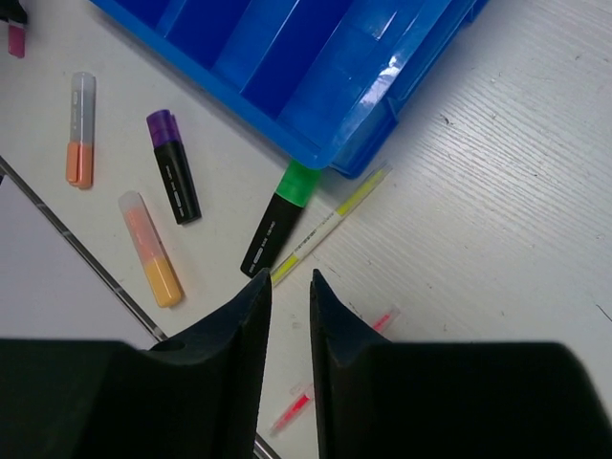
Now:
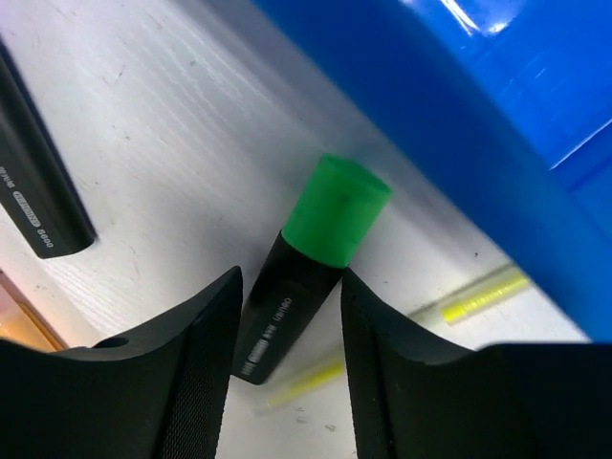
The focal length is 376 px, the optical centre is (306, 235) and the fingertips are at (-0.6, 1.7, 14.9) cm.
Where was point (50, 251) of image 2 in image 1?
[182, 217]
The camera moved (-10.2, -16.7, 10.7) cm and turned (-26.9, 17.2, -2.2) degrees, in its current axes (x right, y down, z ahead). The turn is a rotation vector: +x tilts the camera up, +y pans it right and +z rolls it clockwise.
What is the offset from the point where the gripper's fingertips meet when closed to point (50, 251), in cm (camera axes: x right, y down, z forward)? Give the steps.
In image 1: (182, 217)
Lens distortion: small
With the camera's turn undone = (182, 217) rotated by (26.9, -17.2, 2.2) degrees = (4, -14)
Parallax in y = -14 - 251 = -265 px
Pixels from centre = -14 - 235 = -249 px
Depth = (focal length * move down - pixels from centre * move ahead) / parallax = (376 * (-16.7) - (-249) * 10.7) / (-265) = (-6279.2 - (-2664.3)) / (-265) = -3614.9 / (-265) = 13.6 cm
Right of the camera: about -9.4 cm
Down from the camera: about 0.6 cm
From the fingertips = (right, down, depth) - fingertips = (-9.4, 0.6, 13.6) - (-0.6, 1.7, 14.9) = (-8.8, -1.1, -1.3) cm
Is that point where the fingertips would close? no
